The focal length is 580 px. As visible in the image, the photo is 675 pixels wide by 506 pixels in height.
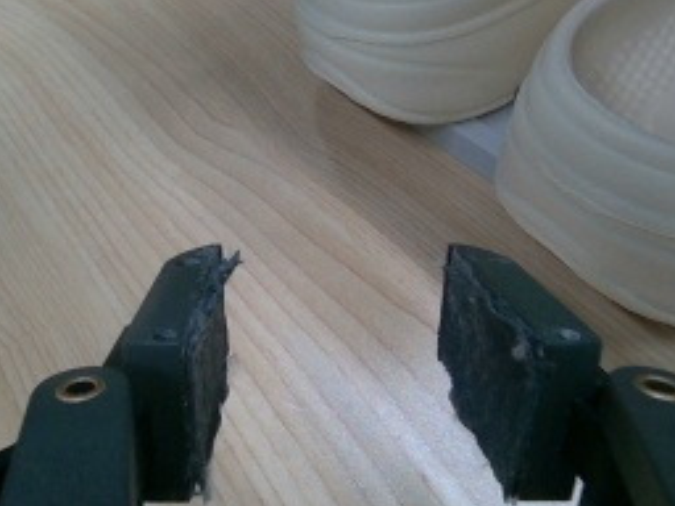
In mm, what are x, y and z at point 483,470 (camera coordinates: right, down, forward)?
(37, 56, 149)

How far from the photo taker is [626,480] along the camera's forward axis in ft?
0.211

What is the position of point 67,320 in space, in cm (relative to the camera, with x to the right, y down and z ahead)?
(-9.3, 2.3, 19.0)

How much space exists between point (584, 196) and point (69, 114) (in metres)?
0.219

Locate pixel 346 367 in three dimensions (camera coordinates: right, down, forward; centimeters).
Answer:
(0.2, 3.4, 16.9)

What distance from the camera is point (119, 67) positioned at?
267 millimetres

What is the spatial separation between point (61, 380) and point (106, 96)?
220mm

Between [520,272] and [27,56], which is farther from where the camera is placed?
[27,56]

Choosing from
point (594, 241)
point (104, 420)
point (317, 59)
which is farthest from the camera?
point (317, 59)

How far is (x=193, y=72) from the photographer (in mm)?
257

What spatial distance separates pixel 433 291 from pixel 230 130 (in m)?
0.109

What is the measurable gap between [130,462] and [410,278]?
13.6 centimetres

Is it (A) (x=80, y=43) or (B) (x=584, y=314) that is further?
(A) (x=80, y=43)

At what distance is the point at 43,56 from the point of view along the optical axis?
0.923ft

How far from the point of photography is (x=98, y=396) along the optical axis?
0.065 meters

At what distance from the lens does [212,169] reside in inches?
8.72

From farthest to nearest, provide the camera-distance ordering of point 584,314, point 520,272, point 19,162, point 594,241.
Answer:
1. point 19,162
2. point 584,314
3. point 594,241
4. point 520,272

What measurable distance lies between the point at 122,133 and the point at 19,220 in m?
0.056

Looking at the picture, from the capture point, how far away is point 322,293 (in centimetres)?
18.4

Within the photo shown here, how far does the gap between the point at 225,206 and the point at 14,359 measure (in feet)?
0.293

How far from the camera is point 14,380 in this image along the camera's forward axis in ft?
0.586

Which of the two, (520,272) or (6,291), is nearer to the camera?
(520,272)

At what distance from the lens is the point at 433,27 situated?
0.169 m
